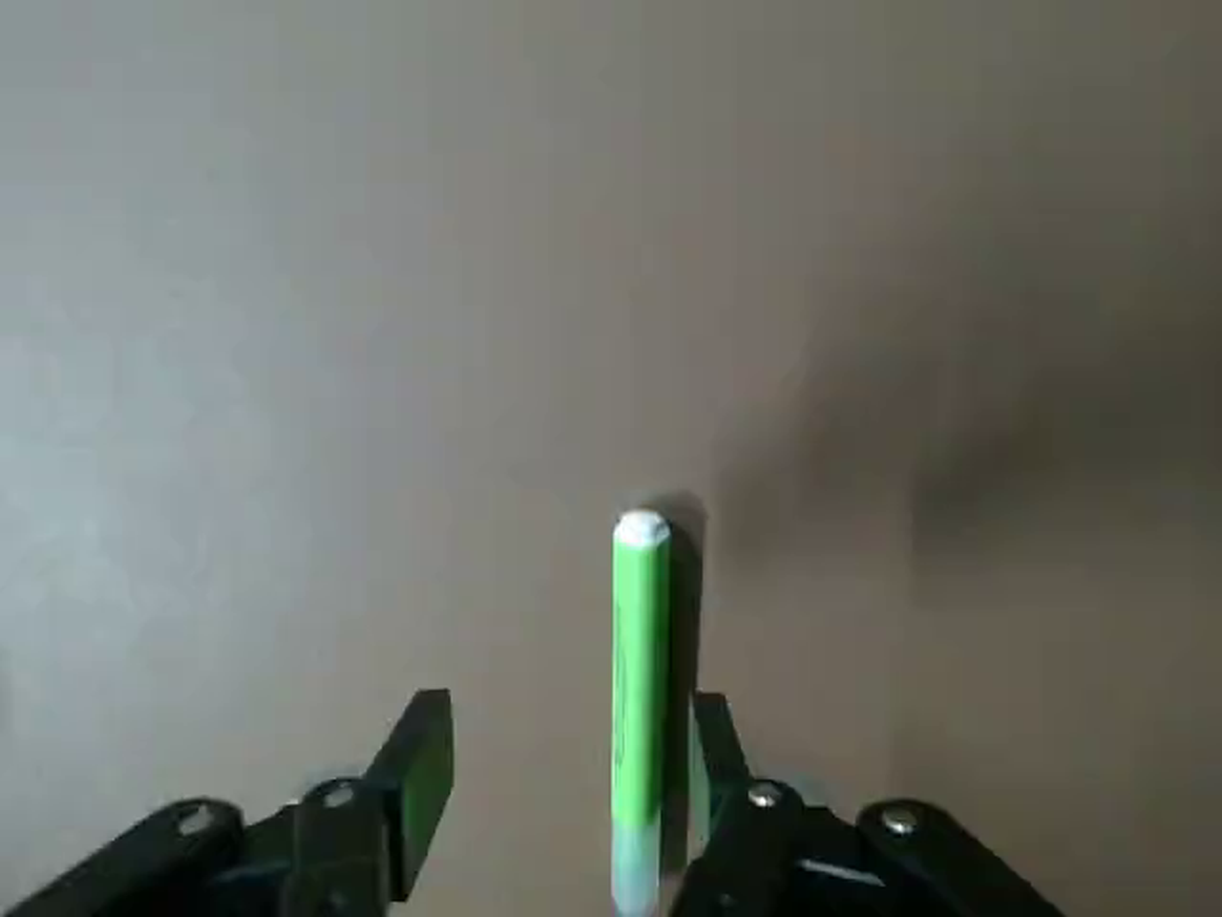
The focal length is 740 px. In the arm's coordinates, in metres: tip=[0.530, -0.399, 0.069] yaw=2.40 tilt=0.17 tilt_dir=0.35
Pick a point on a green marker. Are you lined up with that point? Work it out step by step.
Green marker: pixel (642, 688)
Where the gripper would land: (601, 594)
Gap right in the picture ≈ 0.012 m
Gap up in the picture ≈ -0.025 m
Picture right, in the arm's axes = (cos(yaw), sin(yaw)) = (cos(2.40), sin(2.40)) = (-0.737, 0.675)
Picture up, in the arm's axes = (-sin(yaw), cos(yaw)) = (-0.675, -0.737)
Move = gap right · picture right + gap up · picture up = 0.012 · (-0.737, 0.675) + (-0.025) · (-0.675, -0.737) = (0.008, 0.027) m
New position = tip + move = (0.530, -0.399) + (0.008, 0.027) = (0.538, -0.372) m
Distance to move = √(0.008² + 0.027²) = 0.028 m
Lined up (within 0.02 m)? 0.028 ≥ 0.02, so no
